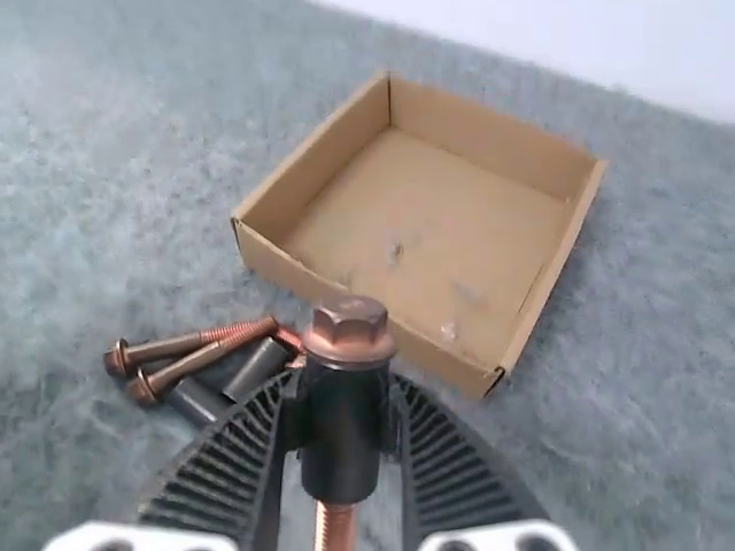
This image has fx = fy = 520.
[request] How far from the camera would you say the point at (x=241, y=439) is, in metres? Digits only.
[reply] 0.096
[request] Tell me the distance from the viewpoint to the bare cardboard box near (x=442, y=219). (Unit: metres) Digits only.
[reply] 0.329
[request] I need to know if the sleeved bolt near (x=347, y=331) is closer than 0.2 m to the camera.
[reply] Yes
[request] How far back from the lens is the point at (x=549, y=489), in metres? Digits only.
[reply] 0.232
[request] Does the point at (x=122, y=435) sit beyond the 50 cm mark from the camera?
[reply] No
